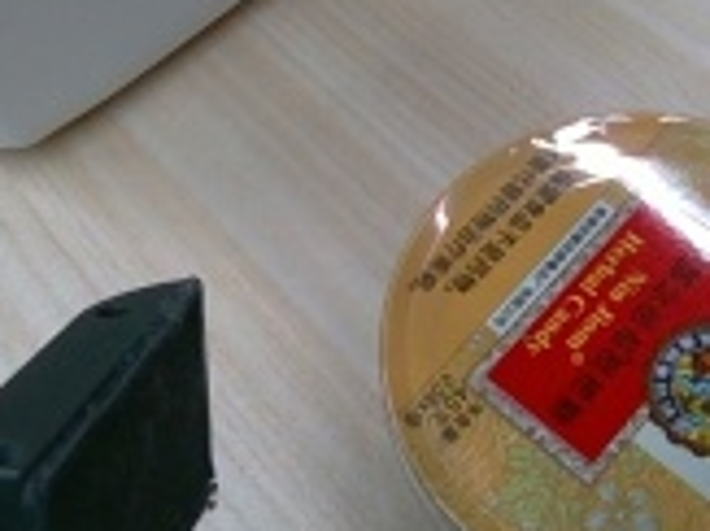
the candy tin located at <642, 376> range from camera ... 4.7 inches
camera-to-point at <337, 237> distance ... 6.5 inches
measured depth of the point at <106, 145> ... 7.2 inches
farther item, the point at <468, 446> vs the point at <289, 132> ... The point at <289, 132>
